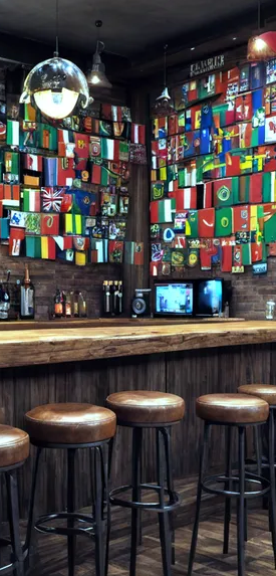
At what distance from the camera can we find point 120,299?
6994 millimetres

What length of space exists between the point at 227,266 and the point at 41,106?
2.85 meters

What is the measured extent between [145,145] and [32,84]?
3461 millimetres

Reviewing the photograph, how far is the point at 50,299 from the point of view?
21.6 ft

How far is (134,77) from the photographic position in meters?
7.06

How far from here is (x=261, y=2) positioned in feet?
18.5

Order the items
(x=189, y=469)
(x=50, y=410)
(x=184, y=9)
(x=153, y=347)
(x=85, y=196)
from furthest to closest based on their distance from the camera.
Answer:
(x=85, y=196) → (x=184, y=9) → (x=189, y=469) → (x=153, y=347) → (x=50, y=410)

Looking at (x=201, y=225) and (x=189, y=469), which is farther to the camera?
(x=201, y=225)

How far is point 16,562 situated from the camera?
2060mm

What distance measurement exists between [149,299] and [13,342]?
14.6ft

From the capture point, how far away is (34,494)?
95.9 inches

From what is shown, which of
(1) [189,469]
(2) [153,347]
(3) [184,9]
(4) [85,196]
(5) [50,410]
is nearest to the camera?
(5) [50,410]

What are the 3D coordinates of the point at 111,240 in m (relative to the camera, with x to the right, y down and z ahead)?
(-0.27, -0.49, 7.01)

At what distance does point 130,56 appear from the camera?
22.5ft

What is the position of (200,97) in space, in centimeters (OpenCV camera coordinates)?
(59, -181, 649)

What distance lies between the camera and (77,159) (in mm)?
6745

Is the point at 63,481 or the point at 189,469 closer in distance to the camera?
the point at 63,481

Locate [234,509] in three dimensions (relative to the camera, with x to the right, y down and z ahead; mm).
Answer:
(540, 1239, 3755)

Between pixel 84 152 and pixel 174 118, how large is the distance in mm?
955

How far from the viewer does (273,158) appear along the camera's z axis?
5.84 metres

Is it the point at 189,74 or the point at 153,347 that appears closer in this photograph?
the point at 153,347

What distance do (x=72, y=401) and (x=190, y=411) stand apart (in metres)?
0.82

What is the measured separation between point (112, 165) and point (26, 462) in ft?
15.1
